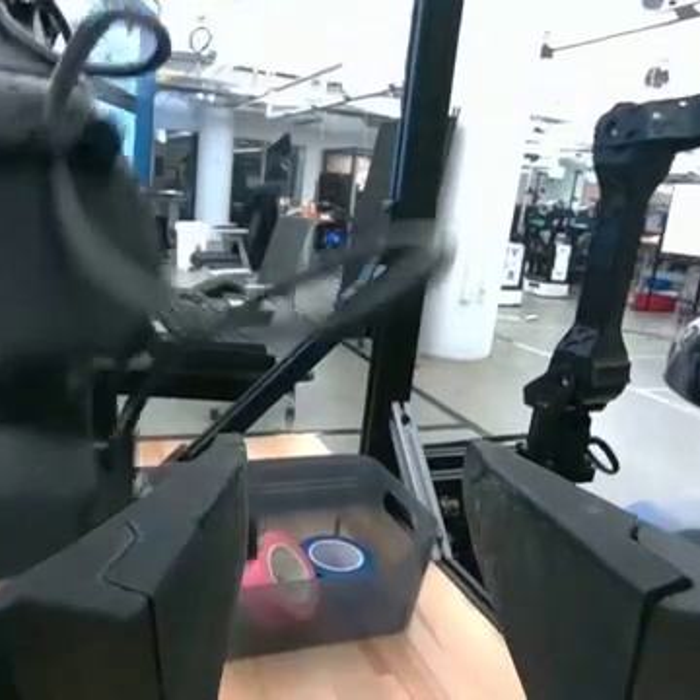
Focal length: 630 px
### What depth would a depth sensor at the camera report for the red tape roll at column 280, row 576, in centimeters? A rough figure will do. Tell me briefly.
It's 45cm away.

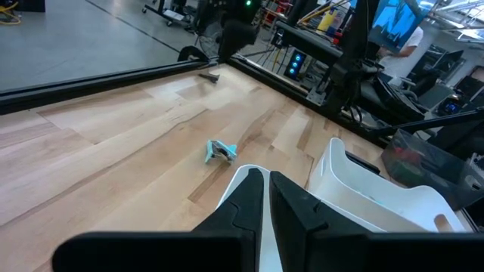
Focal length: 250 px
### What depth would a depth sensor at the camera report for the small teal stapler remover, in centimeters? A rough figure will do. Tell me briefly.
It's 37cm away.

